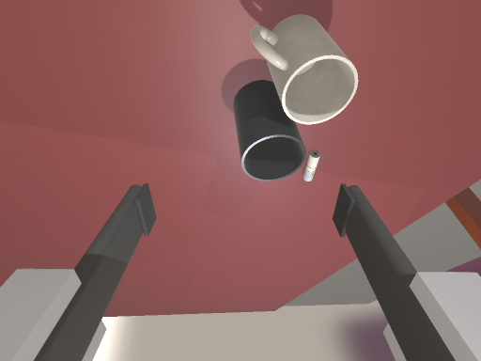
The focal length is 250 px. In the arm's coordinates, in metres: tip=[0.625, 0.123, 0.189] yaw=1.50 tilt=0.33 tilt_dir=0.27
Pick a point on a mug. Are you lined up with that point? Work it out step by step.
Mug: pixel (262, 124)
Going straight down, the gripper lands at: (220, 29)
Error right in the image ~ 0.038 m
Error up in the image ~ -0.064 m
Image right, in the arm's axes = (cos(yaw), sin(yaw)) = (cos(1.50), sin(1.50)) = (0.071, 0.997)
Image up, in the arm's axes = (-sin(yaw), cos(yaw)) = (-0.997, 0.071)
Move = error right * image right + error up * image up = 0.038 * (0.071, 0.997) + (-0.064) * (-0.997, 0.071) = (0.067, 0.033) m
Goal = tip + move = (0.625, 0.123) + (0.067, 0.033) = (0.692, 0.156) m
Distance to move = sqrt(0.067**2 + 0.033**2) = 0.075 m
Lined up (within 0.02 m)? 0.075 >= 0.02, so no
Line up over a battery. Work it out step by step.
Battery: pixel (311, 165)
Going straight down, the gripper lands at: (220, 29)
Error right in the image ~ 0.147 m
Error up in the image ~ -0.223 m
Image right, in the arm's axes = (cos(yaw), sin(yaw)) = (cos(1.50), sin(1.50)) = (0.071, 0.997)
Image up, in the arm's axes = (-sin(yaw), cos(yaw)) = (-0.997, 0.071)
Move = error right * image right + error up * image up = 0.147 * (0.071, 0.997) + (-0.223) * (-0.997, 0.071) = (0.233, 0.131) m
Goal = tip + move = (0.625, 0.123) + (0.233, 0.131) = (0.858, 0.254) m
Distance to move = sqrt(0.233**2 + 0.131**2) = 0.267 m
Already lined up (within 0.02 m)? 0.267 >= 0.02, so no
